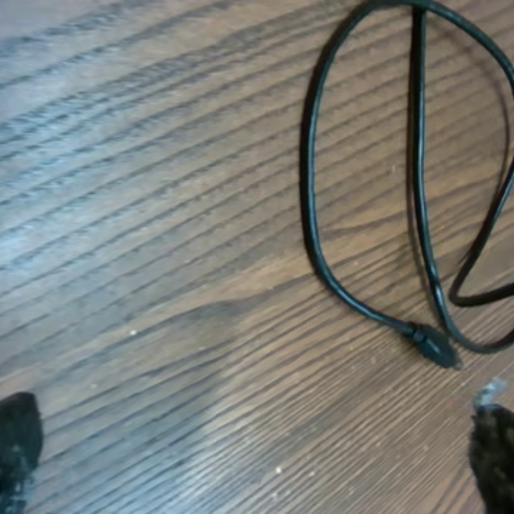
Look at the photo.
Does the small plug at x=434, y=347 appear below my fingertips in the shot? no
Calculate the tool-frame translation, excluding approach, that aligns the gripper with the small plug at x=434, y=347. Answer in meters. 0.087 to the right / 0.071 down
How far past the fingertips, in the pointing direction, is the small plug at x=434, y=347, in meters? 0.119
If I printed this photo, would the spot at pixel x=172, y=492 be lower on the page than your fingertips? yes
